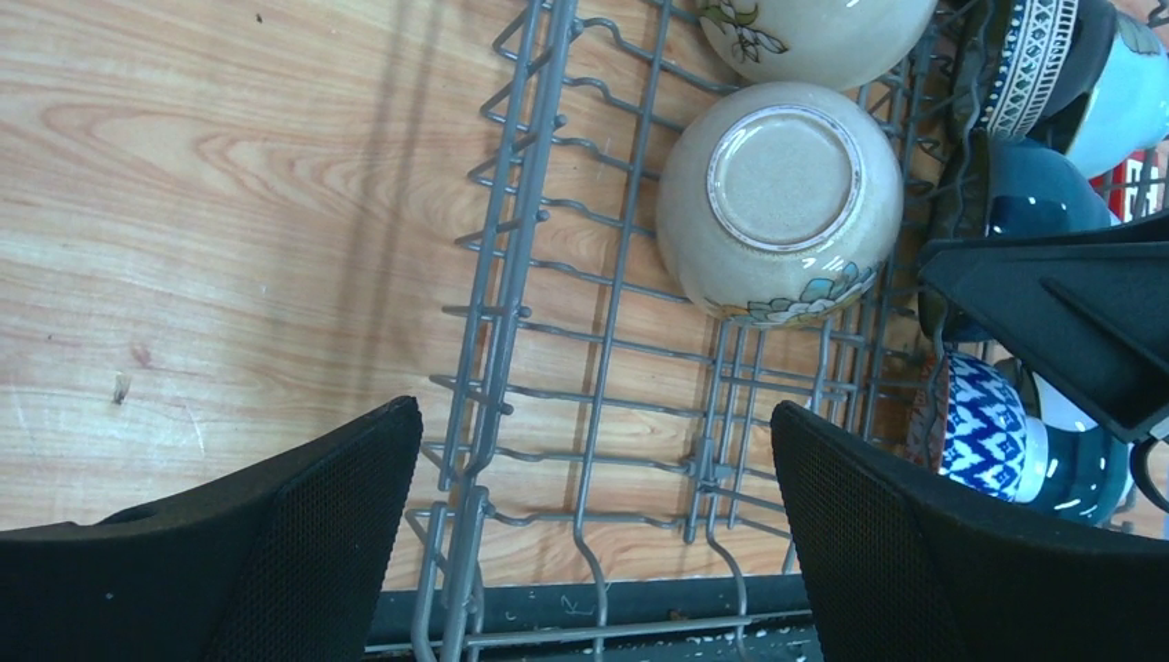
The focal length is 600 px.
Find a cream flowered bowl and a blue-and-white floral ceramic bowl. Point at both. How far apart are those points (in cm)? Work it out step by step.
Cream flowered bowl: pixel (780, 175), depth ≈ 23.2 cm
Blue-and-white floral ceramic bowl: pixel (984, 454), depth ≈ 29.8 cm
Gap in the image plane ≈ 17.4 cm
Depth gap = 29.8 - 23.2 = 6.6 cm
Total distance = √(gap in the image plane² + depth gap²) = √(17.4² + 6.6²) = 18.6 cm
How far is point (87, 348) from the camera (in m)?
0.204
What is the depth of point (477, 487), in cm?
17.3
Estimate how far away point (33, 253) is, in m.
0.197
